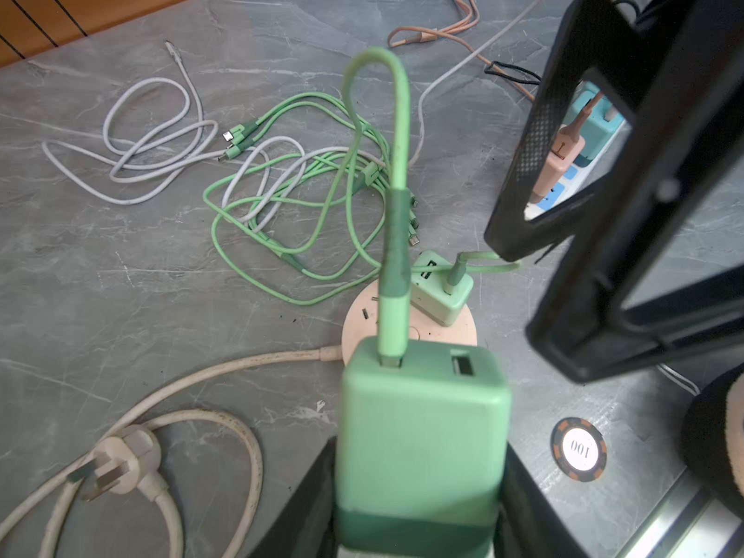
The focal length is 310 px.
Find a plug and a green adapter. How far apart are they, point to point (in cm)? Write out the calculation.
Plug: at (441, 295), depth ≈ 19.6 cm
Green adapter: at (425, 415), depth ≈ 6.9 cm
Offset in the image plane ≈ 2.1 cm
Depth offset = 19.6 − 6.9 = 12.7 cm
Total distance = √(offset in the image plane² + depth offset²) = √(2.1² + 12.7²) = 12.9 cm
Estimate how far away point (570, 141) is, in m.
0.239
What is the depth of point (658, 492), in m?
0.226
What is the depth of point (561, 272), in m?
0.060
